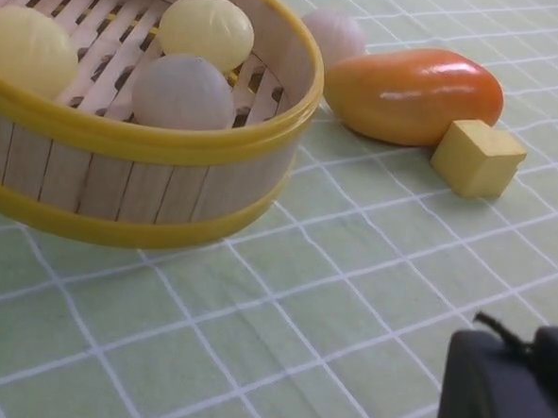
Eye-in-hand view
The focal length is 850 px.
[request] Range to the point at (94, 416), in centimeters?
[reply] approx. 31.9 cm
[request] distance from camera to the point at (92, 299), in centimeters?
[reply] approx. 36.2 cm
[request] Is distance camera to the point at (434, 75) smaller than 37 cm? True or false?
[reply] false
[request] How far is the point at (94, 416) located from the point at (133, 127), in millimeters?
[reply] approx. 119 mm
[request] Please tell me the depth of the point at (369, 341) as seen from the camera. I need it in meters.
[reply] approx. 0.407 m
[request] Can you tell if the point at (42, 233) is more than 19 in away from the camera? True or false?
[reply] false
